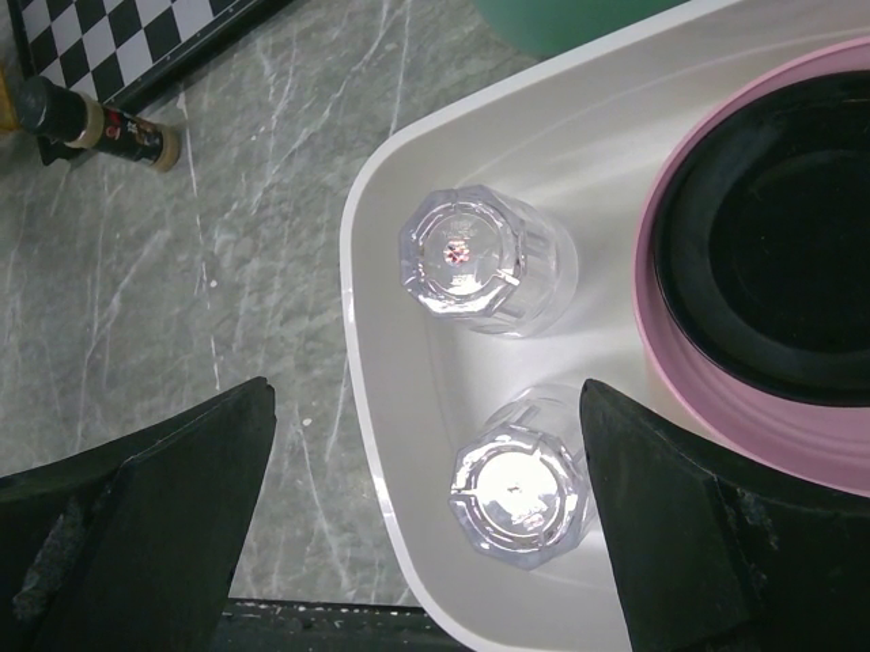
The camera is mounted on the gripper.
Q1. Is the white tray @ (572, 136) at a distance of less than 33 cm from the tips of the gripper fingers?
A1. Yep

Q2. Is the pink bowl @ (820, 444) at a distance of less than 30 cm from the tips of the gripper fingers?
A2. Yep

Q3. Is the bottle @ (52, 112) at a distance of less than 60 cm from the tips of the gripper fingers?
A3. Yep

